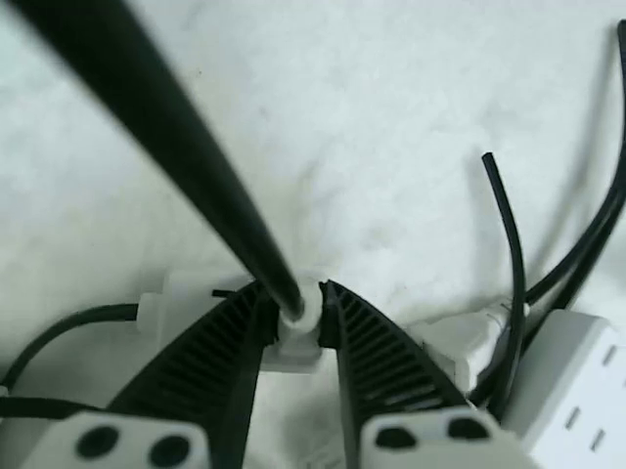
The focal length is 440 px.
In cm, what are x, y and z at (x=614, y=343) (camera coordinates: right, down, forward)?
(9.1, 3.4, 13.1)

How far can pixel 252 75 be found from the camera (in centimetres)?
16.9

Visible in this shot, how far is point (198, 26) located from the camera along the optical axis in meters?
0.172

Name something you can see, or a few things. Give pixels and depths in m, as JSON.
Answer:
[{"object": "white outlet strip", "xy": [577, 391], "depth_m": 0.127}, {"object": "small white two-prong plug", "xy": [294, 326], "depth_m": 0.120}]

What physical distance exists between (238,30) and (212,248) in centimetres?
8.6

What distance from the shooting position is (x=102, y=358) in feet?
0.468

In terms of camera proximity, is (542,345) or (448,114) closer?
(542,345)

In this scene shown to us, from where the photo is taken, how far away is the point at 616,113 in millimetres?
175

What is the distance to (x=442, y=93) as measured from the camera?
17.1 cm

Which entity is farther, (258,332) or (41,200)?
(41,200)

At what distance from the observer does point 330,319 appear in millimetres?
119

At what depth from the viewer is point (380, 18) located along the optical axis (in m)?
0.176

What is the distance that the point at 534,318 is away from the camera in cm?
15.3

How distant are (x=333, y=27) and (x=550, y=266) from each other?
0.396ft

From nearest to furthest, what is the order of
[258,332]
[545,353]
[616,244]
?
[258,332] < [545,353] < [616,244]

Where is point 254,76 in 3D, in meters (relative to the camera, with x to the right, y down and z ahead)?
(-0.020, -0.057, 0.169)
